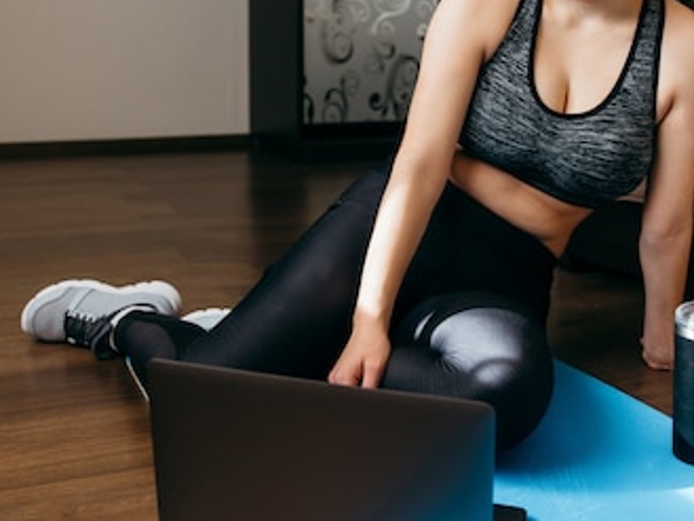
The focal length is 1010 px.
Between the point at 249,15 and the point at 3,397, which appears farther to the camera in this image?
the point at 249,15

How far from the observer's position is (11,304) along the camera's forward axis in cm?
208

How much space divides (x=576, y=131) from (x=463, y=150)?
18 cm

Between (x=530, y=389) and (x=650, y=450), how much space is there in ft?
0.77

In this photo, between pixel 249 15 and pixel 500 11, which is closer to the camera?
pixel 500 11

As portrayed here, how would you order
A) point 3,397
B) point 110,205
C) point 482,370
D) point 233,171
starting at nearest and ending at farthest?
point 482,370
point 3,397
point 110,205
point 233,171

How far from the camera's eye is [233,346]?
1.35 metres

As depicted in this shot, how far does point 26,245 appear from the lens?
8.52 ft

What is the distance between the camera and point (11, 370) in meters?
1.72

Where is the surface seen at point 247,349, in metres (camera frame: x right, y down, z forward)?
(-0.13, 0.12, 1.34)

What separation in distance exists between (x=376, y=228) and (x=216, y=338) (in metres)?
0.26

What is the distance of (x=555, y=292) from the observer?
2218mm

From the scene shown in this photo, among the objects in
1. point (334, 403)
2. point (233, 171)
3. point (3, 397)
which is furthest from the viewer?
point (233, 171)

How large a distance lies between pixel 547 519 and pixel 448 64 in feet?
1.98

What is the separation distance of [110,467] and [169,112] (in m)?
3.17

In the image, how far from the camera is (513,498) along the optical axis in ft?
4.11

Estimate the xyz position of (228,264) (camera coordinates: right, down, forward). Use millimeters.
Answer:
(-279, 9, 2405)

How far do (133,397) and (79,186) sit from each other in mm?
2016

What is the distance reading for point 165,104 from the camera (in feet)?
14.3

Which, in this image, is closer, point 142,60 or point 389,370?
point 389,370

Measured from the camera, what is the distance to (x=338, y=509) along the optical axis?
0.97 metres

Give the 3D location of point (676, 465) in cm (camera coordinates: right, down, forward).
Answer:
(43, 27, 135)

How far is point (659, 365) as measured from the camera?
1.70 m
